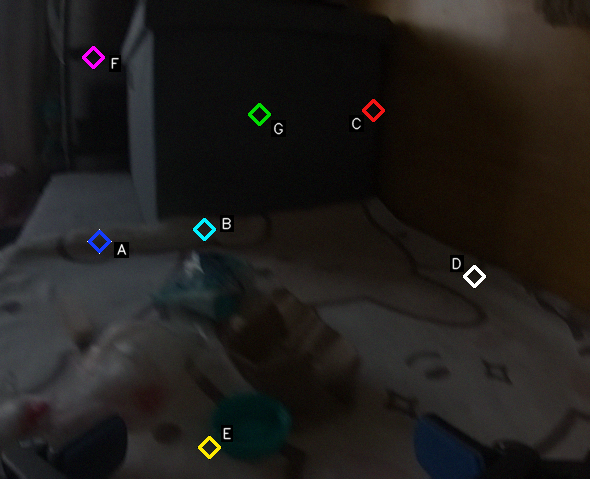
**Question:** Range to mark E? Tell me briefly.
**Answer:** About 25.2 centimeters from the camera.

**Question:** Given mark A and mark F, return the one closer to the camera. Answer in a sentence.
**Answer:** Mark A is nearer.

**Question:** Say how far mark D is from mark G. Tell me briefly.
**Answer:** roughly 35.8 centimeters

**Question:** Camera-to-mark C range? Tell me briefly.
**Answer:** Roughly 68.2 centimeters.

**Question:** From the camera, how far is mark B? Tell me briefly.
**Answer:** Close to 60.6 centimeters.

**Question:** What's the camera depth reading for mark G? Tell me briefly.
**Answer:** Close to 61.0 centimeters.

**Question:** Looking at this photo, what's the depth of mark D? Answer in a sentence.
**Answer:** The depth is 50.1 centimeters.

